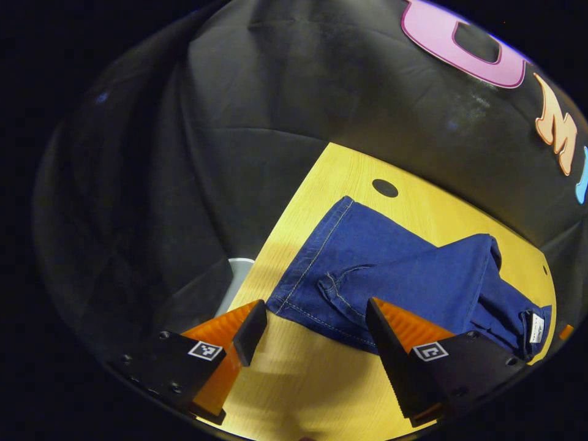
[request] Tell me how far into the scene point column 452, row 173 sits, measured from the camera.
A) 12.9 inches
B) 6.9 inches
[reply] A) 12.9 inches
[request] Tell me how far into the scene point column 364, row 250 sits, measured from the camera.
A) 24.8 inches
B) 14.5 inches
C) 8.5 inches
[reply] C) 8.5 inches
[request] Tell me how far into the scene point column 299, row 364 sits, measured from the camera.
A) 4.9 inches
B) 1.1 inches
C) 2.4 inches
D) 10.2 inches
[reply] A) 4.9 inches
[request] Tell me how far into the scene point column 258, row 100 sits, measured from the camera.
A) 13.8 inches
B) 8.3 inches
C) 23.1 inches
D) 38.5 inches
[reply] A) 13.8 inches
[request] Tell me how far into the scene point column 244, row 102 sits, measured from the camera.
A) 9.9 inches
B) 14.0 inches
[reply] B) 14.0 inches
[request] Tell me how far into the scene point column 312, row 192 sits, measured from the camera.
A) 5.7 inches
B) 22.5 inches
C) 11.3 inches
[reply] C) 11.3 inches
